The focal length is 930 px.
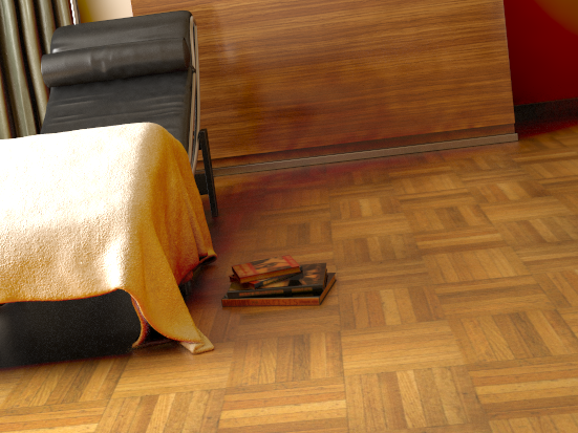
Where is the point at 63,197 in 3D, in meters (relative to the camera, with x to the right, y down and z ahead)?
(-0.57, -0.05, 2.32)

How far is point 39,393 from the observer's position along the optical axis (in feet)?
7.14

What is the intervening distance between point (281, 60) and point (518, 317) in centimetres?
222

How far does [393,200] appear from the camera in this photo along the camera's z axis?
11.5 feet

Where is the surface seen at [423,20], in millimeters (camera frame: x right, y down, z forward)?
(607, -883, 4137)

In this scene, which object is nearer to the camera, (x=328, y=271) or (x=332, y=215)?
(x=328, y=271)

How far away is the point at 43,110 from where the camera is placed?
4.33 m

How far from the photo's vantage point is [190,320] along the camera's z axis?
2.34 m

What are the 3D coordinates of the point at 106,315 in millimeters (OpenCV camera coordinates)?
(-516, 276, 2647)

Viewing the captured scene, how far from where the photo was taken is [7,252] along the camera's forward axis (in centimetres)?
224

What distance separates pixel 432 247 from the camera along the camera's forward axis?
2884 millimetres

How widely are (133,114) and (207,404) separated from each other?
1621mm

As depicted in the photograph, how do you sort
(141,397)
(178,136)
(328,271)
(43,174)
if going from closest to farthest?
1. (141,397)
2. (43,174)
3. (328,271)
4. (178,136)

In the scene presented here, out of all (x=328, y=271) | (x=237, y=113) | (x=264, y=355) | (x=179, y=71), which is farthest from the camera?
(x=237, y=113)

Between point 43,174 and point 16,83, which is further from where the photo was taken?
point 16,83

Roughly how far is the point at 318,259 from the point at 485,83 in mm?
1690

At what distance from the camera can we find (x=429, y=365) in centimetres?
208

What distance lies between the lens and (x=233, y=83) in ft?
13.9

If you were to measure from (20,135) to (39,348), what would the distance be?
2.10m

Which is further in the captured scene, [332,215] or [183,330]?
[332,215]

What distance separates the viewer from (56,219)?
7.43 ft

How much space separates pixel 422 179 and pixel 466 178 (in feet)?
0.58

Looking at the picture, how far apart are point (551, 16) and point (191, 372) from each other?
3.11 meters
